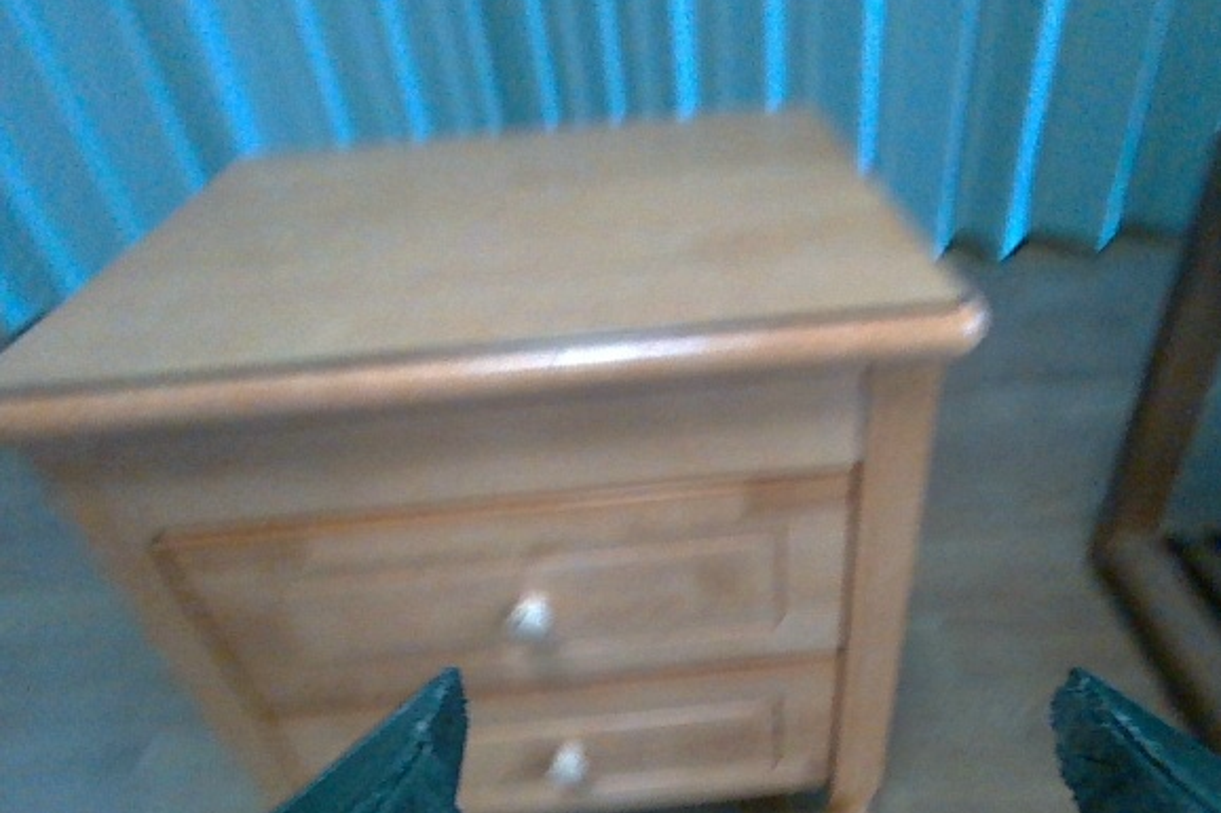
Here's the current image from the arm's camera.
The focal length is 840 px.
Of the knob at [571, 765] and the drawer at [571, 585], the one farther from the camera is the knob.
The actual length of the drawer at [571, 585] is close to 371 millimeters.
